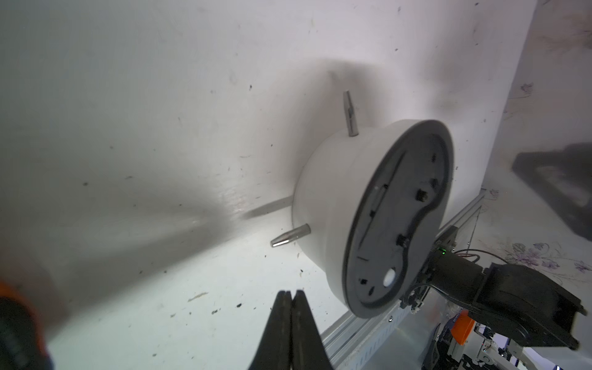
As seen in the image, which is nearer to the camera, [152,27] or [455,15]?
[152,27]

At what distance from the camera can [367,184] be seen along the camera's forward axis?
0.10 m

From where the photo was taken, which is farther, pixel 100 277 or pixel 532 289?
pixel 532 289

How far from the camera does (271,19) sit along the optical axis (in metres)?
0.10

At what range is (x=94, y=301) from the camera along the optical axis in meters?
0.09

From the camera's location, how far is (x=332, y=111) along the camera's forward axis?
0.441 ft

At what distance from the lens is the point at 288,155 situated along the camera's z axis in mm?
123

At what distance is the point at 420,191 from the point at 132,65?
0.498ft

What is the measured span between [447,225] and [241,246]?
0.44 metres

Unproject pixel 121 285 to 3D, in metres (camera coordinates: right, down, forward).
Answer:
(-0.075, 0.042, 0.090)

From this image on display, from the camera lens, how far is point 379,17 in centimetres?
13.8

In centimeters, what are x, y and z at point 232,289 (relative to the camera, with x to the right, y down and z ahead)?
(-3.7, 6.1, 12.7)

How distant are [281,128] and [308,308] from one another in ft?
0.27

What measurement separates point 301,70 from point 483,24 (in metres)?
0.29

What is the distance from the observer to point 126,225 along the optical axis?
0.09m

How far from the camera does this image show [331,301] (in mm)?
205

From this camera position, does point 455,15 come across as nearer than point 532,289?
Yes

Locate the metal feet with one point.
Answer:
[290, 235]
